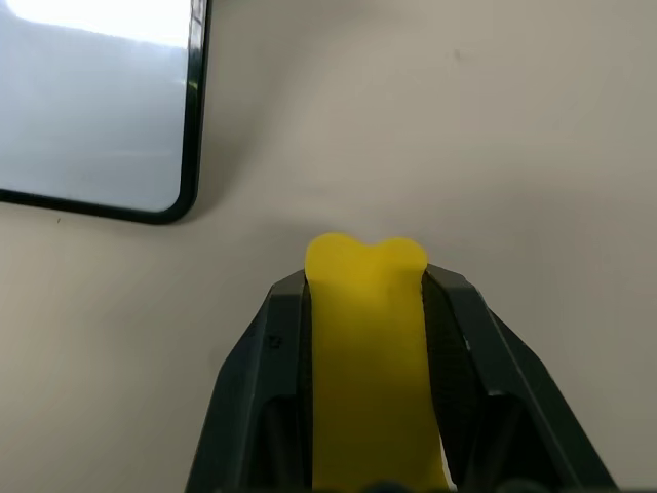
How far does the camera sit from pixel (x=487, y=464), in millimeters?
66

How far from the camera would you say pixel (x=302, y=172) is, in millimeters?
117

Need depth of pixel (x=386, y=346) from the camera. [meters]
0.086

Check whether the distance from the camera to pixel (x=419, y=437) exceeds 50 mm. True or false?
true

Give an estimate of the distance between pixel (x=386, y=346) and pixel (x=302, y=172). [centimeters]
5.7

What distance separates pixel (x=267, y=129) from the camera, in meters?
0.115

